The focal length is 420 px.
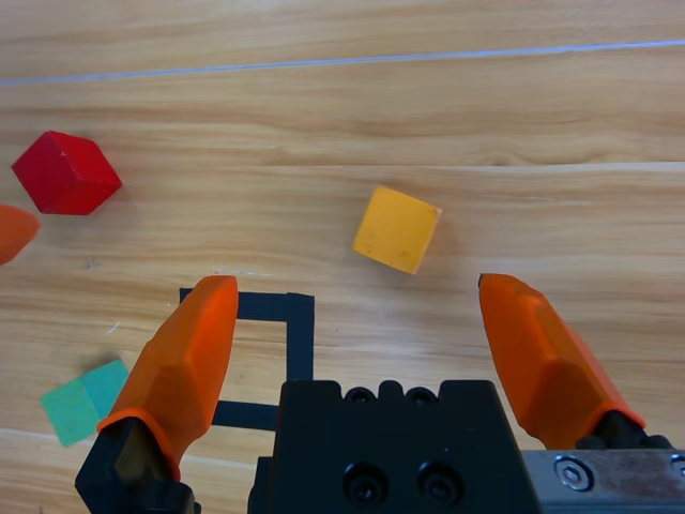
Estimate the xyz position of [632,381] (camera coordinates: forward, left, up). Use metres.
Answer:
(0.254, -0.178, -0.071)

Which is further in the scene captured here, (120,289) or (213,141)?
(120,289)

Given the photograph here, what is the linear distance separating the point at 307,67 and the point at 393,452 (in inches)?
10.32

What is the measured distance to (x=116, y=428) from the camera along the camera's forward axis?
0.09 meters

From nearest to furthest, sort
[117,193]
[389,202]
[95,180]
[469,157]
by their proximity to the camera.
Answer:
1. [389,202]
2. [469,157]
3. [95,180]
4. [117,193]

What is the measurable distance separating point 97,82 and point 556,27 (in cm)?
31.1

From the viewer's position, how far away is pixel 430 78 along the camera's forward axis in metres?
0.26

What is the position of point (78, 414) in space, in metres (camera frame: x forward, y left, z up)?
(0.288, 0.183, -0.103)

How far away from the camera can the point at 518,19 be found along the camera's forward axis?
0.25m

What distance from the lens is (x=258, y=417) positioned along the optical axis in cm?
30.6

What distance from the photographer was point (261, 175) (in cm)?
28.7

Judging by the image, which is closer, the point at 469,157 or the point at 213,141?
the point at 469,157

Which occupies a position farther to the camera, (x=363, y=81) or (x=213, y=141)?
(x=213, y=141)

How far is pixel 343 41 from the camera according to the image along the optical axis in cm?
26.8

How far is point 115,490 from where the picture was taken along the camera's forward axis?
0.245ft

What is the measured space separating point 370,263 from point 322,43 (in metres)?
0.15

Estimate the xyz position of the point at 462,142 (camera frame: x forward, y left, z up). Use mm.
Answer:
(260, -75, 76)

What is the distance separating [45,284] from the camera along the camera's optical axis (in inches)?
13.07

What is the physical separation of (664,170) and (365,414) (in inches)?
10.14

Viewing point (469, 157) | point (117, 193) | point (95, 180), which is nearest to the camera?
point (469, 157)

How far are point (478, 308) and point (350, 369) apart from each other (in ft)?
0.31

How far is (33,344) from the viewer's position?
13.39 inches

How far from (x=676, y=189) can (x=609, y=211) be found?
0.04 metres
